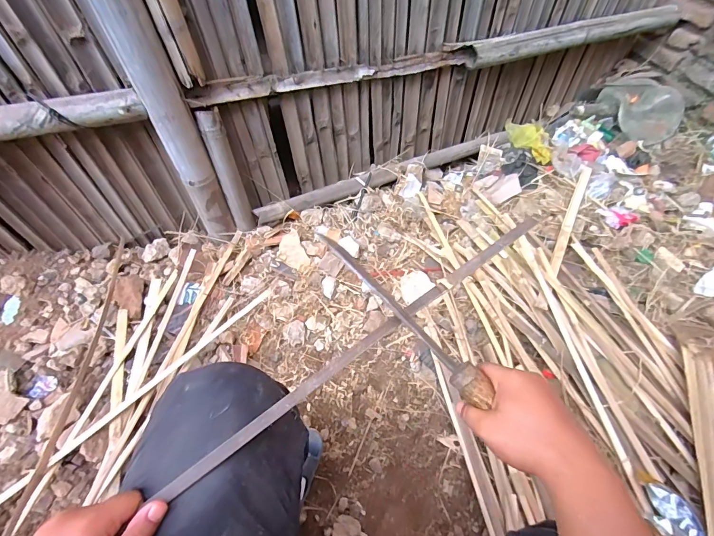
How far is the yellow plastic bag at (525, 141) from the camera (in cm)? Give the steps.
Edges: (504, 125), (551, 158)
Actual size ≈ 18.2 cm
Size in pixels = √((551 - 504)² + (158 - 125)²) = 57 px
Focal length ≈ 370 px
Distance = focal length · actual size / size in pixels = 370 · 18.2 / 57 = 118.1 cm
